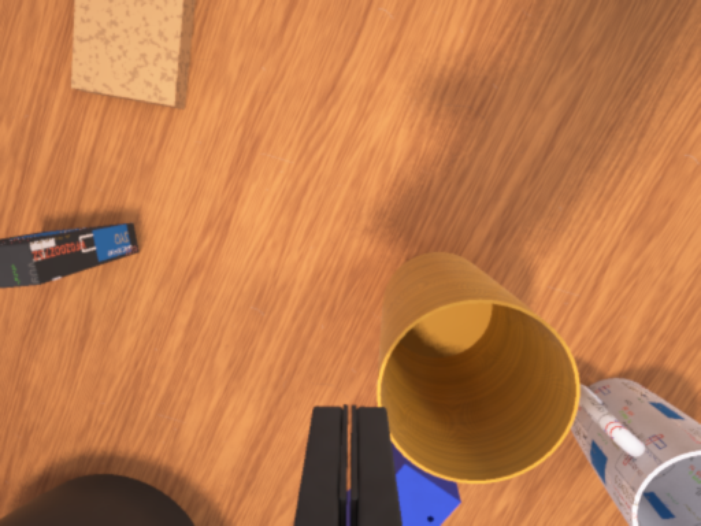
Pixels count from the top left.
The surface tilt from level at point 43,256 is 90°.
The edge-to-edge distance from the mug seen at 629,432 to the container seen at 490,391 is 2.1 inches.
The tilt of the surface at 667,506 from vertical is 3°.
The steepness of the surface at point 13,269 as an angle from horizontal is 0°.
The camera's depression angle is 78°.
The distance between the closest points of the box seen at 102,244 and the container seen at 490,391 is 7.1 inches.
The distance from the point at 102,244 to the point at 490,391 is 10.3 inches.
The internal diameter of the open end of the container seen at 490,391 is 3.3 inches.
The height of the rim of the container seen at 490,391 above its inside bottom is 5.1 inches.
